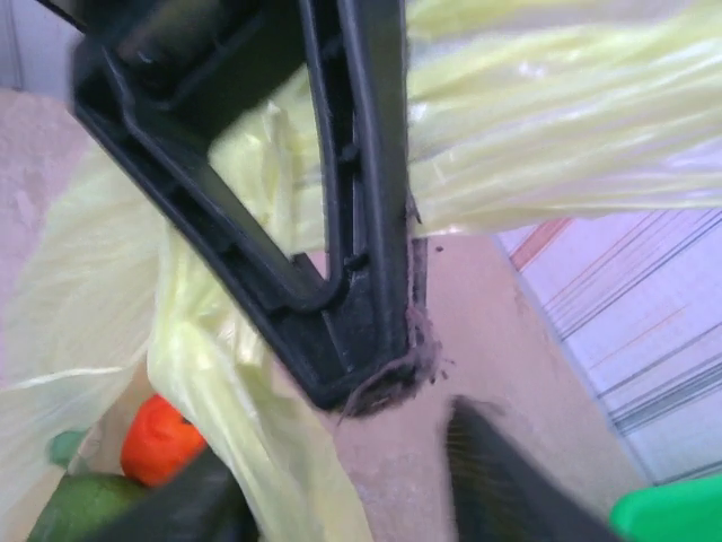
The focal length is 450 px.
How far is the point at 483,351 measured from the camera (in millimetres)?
530

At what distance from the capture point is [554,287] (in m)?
0.646

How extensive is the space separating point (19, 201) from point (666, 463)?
74.4 cm

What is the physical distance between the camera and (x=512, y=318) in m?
0.594

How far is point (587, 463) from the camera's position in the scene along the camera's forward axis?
0.478 metres

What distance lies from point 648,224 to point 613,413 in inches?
9.54

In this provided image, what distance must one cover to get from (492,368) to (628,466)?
0.188 m

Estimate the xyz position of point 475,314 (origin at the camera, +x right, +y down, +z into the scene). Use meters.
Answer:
(0.150, 0.059, 0.568)

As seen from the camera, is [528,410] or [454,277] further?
[454,277]

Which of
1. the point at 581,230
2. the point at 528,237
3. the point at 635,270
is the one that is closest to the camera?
the point at 635,270

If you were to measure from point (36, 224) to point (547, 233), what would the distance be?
632 mm

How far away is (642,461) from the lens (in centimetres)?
52.9

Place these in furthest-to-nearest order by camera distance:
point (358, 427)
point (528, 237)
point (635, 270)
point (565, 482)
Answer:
point (528, 237) > point (635, 270) > point (565, 482) > point (358, 427)

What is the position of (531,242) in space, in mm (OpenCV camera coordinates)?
(268, -40, 684)

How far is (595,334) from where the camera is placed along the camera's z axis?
0.589 meters

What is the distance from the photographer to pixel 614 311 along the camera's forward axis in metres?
0.569

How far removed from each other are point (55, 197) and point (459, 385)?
0.458 meters

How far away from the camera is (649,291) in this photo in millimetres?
531

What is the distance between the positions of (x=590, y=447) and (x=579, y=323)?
0.176 meters

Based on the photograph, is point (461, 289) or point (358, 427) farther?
point (461, 289)

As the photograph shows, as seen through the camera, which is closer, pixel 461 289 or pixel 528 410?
pixel 528 410

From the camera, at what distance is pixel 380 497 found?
0.369 metres

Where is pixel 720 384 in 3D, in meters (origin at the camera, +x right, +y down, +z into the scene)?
(0.384, 0.123, 0.468)
